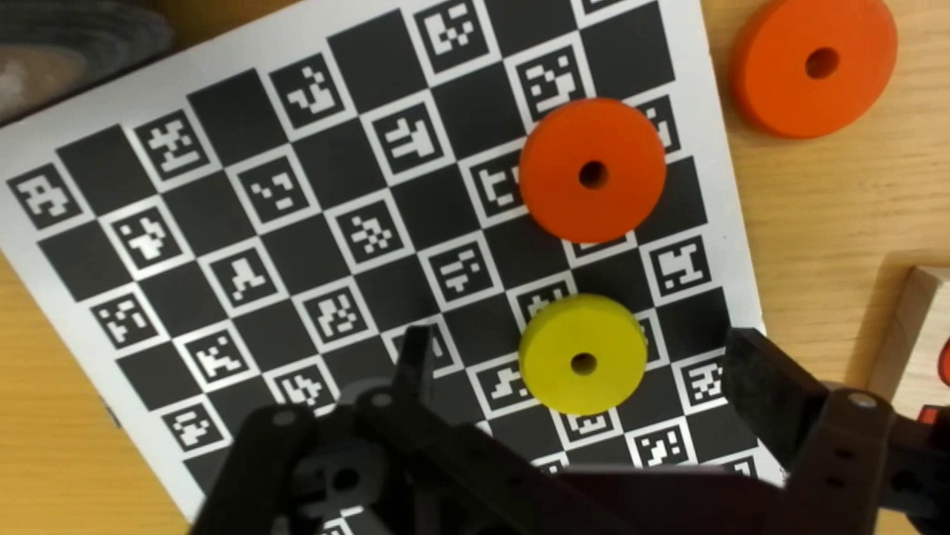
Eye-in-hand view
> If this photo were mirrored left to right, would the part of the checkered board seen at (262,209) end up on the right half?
yes
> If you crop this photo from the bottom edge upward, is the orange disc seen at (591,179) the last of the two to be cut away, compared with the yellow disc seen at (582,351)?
yes
